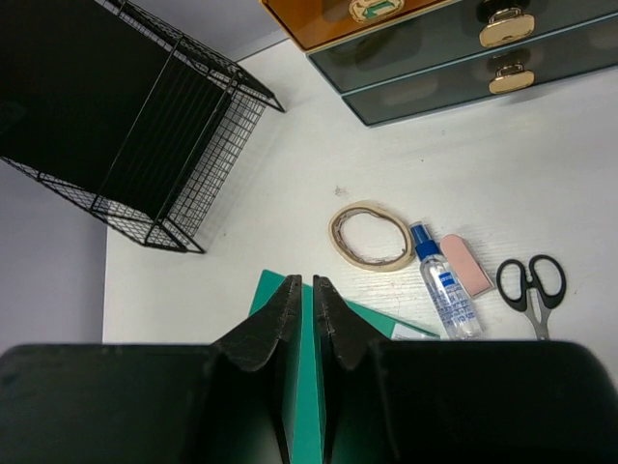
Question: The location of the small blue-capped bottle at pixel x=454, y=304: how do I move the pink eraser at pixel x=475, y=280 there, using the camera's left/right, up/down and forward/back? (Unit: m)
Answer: 0.017 metres left, 0.025 metres down and 0.010 metres forward.

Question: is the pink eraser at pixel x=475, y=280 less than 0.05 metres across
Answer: Yes.

